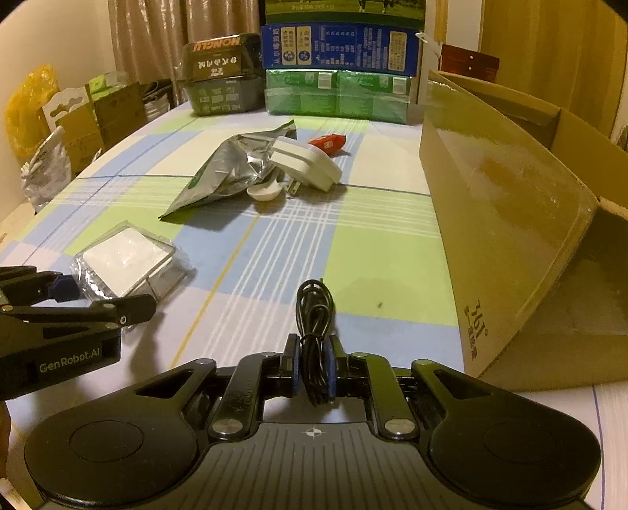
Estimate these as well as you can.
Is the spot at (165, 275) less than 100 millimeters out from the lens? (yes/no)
no
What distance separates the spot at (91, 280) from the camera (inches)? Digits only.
6.4
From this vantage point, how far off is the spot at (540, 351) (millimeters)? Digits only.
105
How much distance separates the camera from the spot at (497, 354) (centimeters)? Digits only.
11.5
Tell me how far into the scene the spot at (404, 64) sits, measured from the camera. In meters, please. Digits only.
0.384
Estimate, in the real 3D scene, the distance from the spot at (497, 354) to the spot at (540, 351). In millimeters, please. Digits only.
24
